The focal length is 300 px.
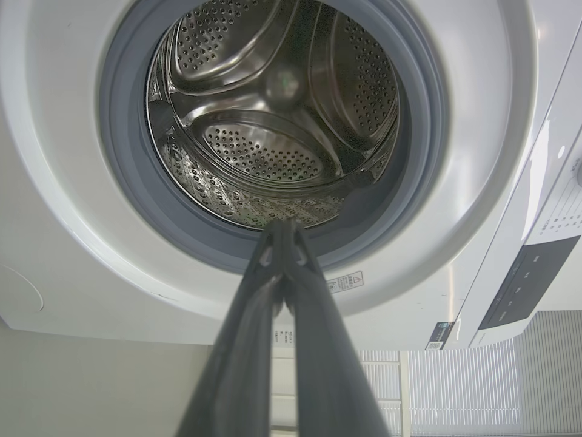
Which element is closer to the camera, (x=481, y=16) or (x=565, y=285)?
(x=481, y=16)

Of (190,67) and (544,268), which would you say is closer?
(544,268)

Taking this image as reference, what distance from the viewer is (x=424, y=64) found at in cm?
25.2

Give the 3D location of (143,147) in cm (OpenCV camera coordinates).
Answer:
(-17.8, -8.5, 35.4)

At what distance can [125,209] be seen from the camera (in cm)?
35.3

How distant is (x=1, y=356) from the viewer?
1.619 ft

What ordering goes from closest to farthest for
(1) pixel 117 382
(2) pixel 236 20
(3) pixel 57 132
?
1. (3) pixel 57 132
2. (2) pixel 236 20
3. (1) pixel 117 382

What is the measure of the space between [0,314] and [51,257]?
0.206 metres

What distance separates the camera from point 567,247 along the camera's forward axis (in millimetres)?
355

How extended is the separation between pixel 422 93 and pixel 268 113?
444mm

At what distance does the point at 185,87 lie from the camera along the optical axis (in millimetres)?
633

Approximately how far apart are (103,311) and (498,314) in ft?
1.834

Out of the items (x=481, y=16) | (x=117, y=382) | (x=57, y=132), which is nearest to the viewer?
(x=481, y=16)

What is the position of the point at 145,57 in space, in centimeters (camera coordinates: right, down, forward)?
(-13.3, -14.6, 26.3)

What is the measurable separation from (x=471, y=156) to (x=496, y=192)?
0.153 feet

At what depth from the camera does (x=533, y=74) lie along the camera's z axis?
0.240m

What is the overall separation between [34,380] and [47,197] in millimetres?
473

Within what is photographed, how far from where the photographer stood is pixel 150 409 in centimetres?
98.5

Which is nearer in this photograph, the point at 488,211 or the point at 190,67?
the point at 488,211

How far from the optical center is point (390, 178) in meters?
0.337

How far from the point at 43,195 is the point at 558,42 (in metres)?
0.513

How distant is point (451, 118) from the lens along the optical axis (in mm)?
278

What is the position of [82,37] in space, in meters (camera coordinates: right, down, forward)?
(-0.185, -0.161, 0.251)
